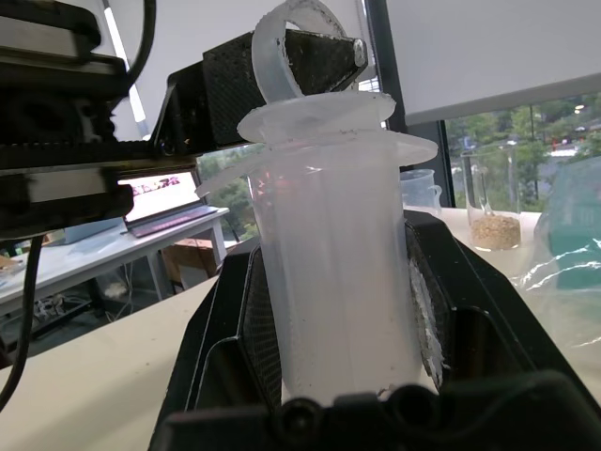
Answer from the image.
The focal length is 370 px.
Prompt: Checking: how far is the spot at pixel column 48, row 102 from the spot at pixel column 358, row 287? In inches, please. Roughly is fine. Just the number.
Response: 4

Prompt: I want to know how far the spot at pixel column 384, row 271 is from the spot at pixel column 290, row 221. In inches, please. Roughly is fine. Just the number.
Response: 1

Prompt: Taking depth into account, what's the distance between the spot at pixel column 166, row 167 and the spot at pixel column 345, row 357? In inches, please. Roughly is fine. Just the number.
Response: 3

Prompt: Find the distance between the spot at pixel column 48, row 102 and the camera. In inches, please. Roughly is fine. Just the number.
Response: 4

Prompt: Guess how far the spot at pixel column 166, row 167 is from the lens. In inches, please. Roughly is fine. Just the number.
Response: 5

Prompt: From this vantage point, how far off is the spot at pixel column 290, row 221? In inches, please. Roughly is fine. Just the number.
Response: 3

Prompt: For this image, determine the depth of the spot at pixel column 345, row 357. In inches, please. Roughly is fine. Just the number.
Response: 3

